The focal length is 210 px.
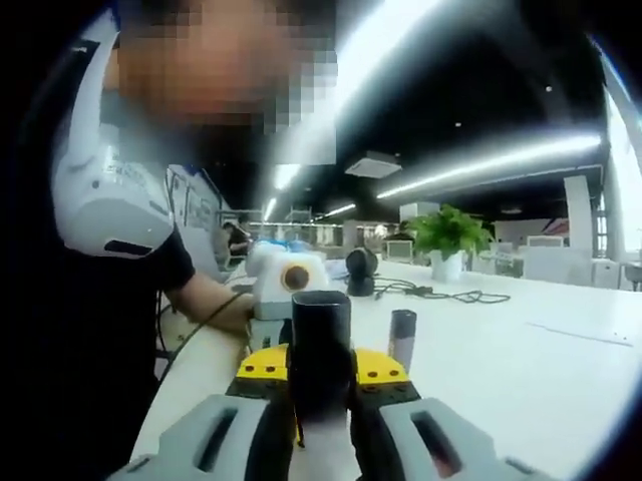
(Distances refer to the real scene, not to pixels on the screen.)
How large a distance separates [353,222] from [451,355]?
530.2cm

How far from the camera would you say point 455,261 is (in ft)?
2.572

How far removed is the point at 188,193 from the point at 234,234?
3.738 feet

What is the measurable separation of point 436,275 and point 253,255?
32.38 inches

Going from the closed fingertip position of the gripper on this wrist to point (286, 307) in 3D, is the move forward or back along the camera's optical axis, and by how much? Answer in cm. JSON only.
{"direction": "forward", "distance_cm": 7.0}

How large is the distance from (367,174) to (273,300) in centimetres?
450.6

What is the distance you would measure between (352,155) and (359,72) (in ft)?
7.058

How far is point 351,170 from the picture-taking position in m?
4.140

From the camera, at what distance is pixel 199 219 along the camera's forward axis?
3424 mm

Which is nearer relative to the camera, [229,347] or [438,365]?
[438,365]

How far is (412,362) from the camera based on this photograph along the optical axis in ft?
0.766

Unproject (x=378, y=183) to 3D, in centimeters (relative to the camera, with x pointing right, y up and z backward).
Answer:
(118.0, 156.9, -498.1)

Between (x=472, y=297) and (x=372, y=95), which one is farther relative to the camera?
(x=372, y=95)

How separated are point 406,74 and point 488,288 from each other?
7.613ft

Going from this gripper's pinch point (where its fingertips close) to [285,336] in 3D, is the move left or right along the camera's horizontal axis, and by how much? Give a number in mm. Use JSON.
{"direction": "left", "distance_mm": 53}

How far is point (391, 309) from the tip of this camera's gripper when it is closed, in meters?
0.382

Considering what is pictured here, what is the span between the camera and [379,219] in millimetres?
5288

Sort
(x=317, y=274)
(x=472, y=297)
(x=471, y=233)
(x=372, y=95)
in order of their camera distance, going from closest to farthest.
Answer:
1. (x=317, y=274)
2. (x=472, y=297)
3. (x=471, y=233)
4. (x=372, y=95)

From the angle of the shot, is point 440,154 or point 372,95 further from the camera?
point 440,154

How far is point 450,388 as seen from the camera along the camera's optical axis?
0.165 metres

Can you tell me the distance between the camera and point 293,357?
0.094m

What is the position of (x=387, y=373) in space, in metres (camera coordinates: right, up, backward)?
(0.025, -0.055, -0.078)

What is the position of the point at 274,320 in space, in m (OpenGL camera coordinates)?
(-0.056, -0.072, -0.196)

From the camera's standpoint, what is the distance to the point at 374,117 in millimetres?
2584

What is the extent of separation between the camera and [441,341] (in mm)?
285

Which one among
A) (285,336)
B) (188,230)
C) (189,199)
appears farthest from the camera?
(189,199)

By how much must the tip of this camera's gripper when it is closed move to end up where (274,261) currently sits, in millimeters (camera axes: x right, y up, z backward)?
(-65, 42, -70)
